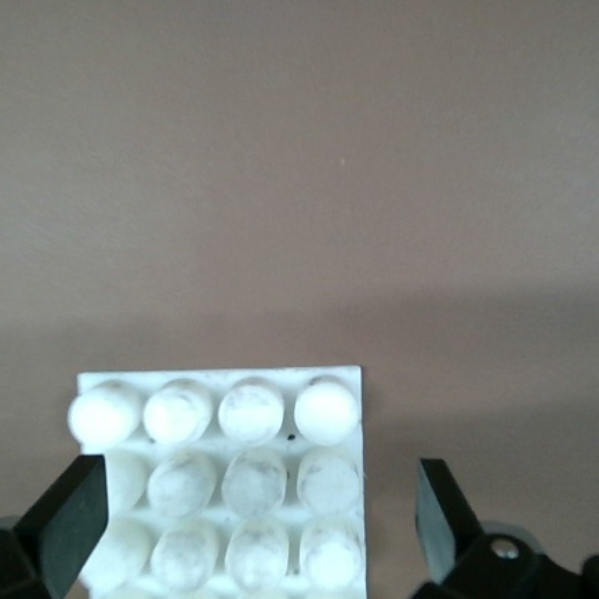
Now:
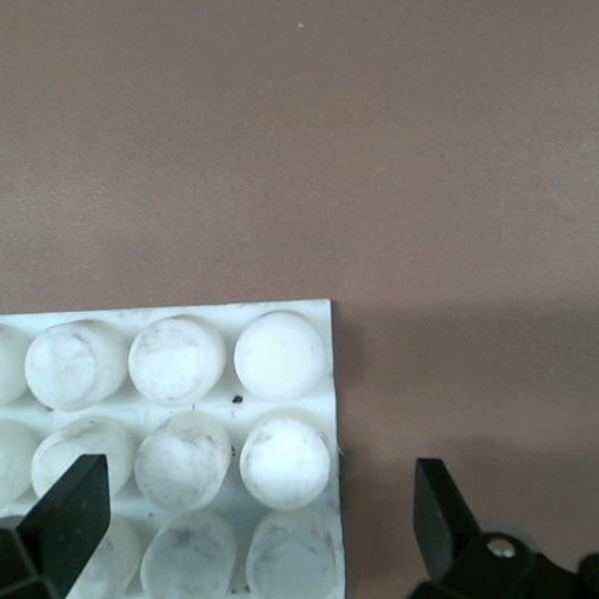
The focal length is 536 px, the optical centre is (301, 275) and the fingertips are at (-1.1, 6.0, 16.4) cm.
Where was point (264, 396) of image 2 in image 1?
[314, 440]
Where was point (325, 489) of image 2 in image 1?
[355, 504]
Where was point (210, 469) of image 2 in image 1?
[277, 491]
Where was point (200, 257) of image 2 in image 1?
[265, 331]
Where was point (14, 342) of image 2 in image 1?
[133, 397]
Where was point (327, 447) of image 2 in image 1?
[357, 475]
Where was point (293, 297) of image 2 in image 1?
[333, 363]
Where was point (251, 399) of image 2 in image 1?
[303, 439]
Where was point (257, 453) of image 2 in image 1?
[310, 480]
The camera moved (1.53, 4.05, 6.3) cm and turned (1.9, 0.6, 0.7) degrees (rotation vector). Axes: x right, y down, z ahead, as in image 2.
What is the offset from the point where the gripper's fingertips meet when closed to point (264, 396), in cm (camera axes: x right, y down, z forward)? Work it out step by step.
Same point in image 1: (314, 440)
Lens distortion: small
Without the rotation = (314, 440) rotated by (-1.9, -0.6, -0.7) degrees = (311, 459)
Disparity in y = 459 − 396 = 63 px
Pixels from centre = 459 − 275 = 184 px
Depth = (focal length × move down − pixels from centre × move ahead) ÷ disparity = (536 × 4.05 − 184 × 6.3) ÷ 63 = (2170.8 − 1159.2) ÷ 63 = 1011.6 ÷ 63 = 16.1 cm
Right of the camera = (x − centre x) × depth ÷ focal length = (264 − 301) × 16.1 ÷ 536 = -1.1 cm
Down from the camera = (y − centre y) × depth ÷ focal length = (396 − 275) × 16.1 ÷ 536 = 3.6 cm
Offset = (right, down, depth) − fingertips = (-1.1, 3.6, 16.1) − (-1.1, 6.0, 16.4) = (0.0, -2.4, -0.3) cm
Between the fingers? no
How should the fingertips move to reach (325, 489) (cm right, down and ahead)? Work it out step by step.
Same point in image 1: (355, 504)
Lens distortion: small
Without the rotation = (355, 504) rotated by (-1.9, -0.6, -0.7) degrees = (353, 524)
Disparity in y = 524 − 489 = 35 px
Pixels from centre = 524 − 275 = 249 px
Depth = (focal length × move down − pixels from centre × move ahead) ÷ disparity = (536 × 4.05 − 249 × 6.3) ÷ 35 = (2170.8 − 1568.7) ÷ 35 = 602.1 ÷ 35 = 17.2 cm
Right of the camera = (x − centre x) × depth ÷ focal length = (325 − 301) × 17.2 ÷ 536 = 0.8 cm
Down from the camera = (y − centre y) × depth ÷ focal length = (489 − 275) × 17.2 ÷ 536 = 6.9 cm
Offset = (right, down, depth) − fingertips = (0.8, 6.9, 17.2) − (-1.1, 6.0, 16.4) = (1.9, 0.9, 0.8) cm
Between the fingers? maybe
